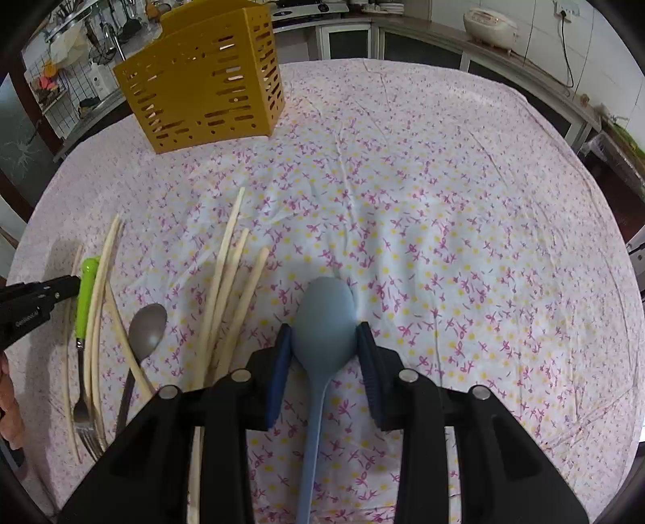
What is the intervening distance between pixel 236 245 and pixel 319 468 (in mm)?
139

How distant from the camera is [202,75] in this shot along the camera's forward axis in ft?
0.49

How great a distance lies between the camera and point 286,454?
0.10 m

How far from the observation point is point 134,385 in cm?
11.3

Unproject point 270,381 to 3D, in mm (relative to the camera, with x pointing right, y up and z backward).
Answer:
(-17, -38, -74)

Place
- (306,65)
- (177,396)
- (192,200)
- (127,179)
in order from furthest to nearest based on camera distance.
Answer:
(306,65) > (127,179) > (192,200) > (177,396)

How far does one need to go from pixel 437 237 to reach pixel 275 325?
112mm

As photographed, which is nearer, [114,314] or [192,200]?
[114,314]

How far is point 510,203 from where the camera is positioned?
0.16 m

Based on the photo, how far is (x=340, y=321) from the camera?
11.9cm

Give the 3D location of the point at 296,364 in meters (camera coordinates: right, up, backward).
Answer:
(-0.014, -0.051, -0.119)

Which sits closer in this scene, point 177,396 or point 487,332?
point 177,396

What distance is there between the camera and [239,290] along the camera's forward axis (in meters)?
0.14

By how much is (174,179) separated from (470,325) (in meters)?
0.26

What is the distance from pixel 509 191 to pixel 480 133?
3.50 inches

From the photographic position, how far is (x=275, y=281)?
0.461 feet

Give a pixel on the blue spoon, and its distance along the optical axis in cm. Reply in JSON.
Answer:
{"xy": [325, 319], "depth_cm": 12.0}

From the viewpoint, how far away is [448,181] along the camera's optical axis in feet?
0.55
